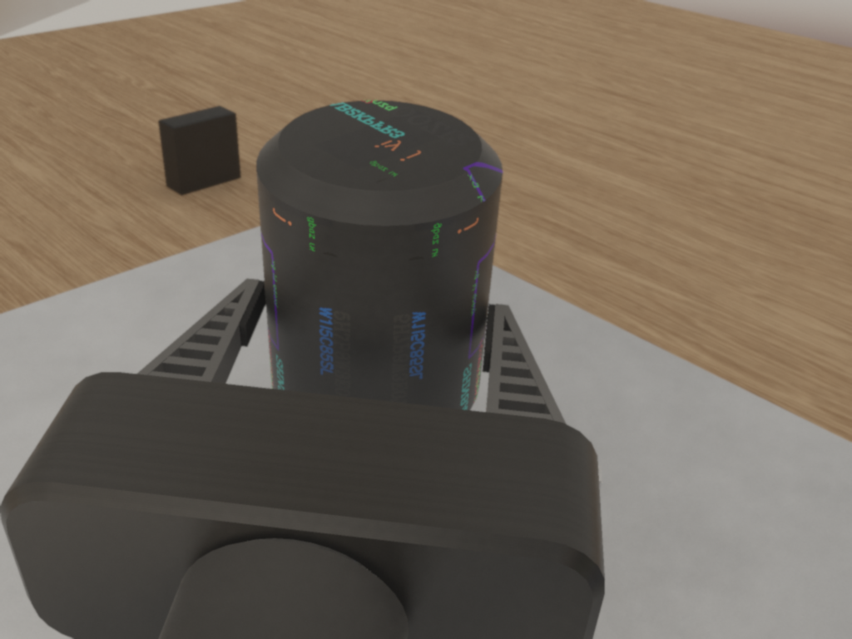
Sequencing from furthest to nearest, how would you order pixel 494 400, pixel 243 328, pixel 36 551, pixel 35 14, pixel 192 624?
pixel 35 14
pixel 243 328
pixel 494 400
pixel 36 551
pixel 192 624

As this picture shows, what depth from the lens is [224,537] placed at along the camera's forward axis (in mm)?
171

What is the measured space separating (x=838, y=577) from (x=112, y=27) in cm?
447.2

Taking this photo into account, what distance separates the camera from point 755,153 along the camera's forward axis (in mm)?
3142

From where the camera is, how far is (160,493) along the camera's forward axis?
0.170 meters

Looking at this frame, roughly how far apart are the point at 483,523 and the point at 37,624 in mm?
207

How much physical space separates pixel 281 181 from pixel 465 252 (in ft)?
0.161

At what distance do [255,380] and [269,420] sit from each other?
24.6 cm

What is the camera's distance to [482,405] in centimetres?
41.7

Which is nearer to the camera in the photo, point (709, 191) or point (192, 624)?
point (192, 624)

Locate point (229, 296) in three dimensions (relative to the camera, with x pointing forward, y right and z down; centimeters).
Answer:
(25.7, -5.6, -0.6)

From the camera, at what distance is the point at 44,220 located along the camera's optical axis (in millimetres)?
2516

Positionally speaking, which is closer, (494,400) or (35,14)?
(494,400)

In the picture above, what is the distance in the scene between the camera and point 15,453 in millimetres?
378

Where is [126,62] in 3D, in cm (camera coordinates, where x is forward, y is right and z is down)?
(378.5, -124.5, -106.8)

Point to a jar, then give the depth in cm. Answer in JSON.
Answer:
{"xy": [378, 252], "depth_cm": 21.9}

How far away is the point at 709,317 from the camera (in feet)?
7.197

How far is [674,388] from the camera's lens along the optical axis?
0.434 meters
